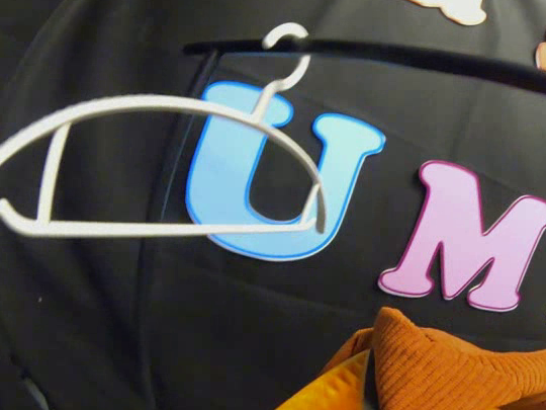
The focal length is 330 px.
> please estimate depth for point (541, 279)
~0.526 metres
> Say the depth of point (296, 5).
~0.512 metres
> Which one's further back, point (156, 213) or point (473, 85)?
point (473, 85)
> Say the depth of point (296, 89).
~0.526 metres
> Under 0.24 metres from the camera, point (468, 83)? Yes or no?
no
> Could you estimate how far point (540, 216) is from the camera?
~0.508 metres
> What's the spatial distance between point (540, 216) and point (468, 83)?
~0.362 metres
